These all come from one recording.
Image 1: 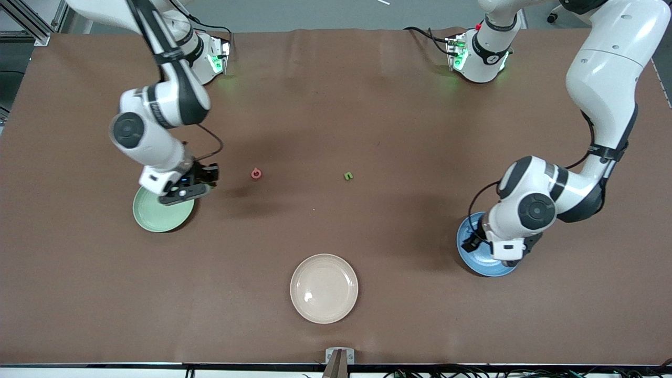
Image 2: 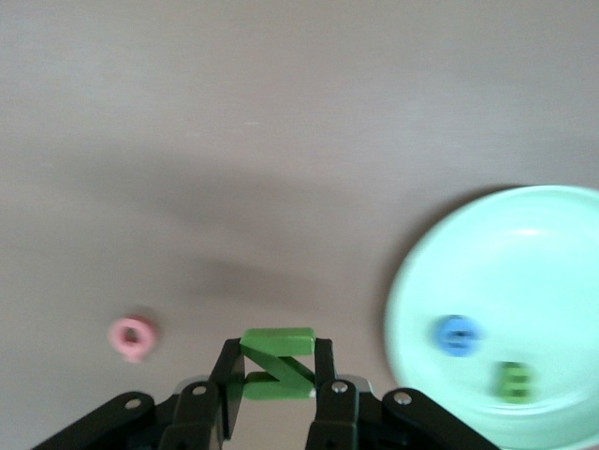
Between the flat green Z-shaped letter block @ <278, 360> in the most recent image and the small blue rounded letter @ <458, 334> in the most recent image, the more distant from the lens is the small blue rounded letter.
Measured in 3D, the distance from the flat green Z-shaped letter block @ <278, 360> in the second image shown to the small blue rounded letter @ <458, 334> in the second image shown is 18 centimetres.
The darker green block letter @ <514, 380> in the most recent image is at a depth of 28 centimetres.
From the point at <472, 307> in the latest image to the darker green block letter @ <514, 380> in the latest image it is 7 centimetres.
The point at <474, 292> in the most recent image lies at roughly 27 centimetres from the camera.
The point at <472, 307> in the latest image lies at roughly 27 centimetres from the camera.
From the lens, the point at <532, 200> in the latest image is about 25 centimetres away.
